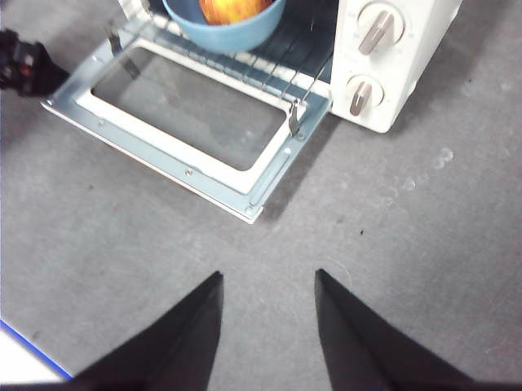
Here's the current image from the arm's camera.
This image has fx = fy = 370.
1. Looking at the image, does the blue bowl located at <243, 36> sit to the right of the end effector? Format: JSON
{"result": false}
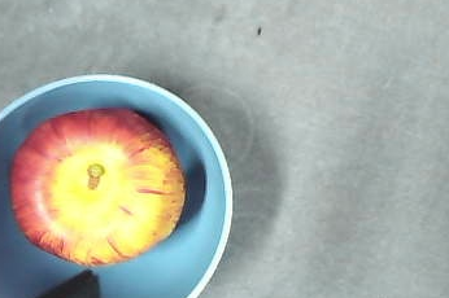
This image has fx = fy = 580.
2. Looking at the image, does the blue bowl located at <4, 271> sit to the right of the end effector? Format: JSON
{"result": false}
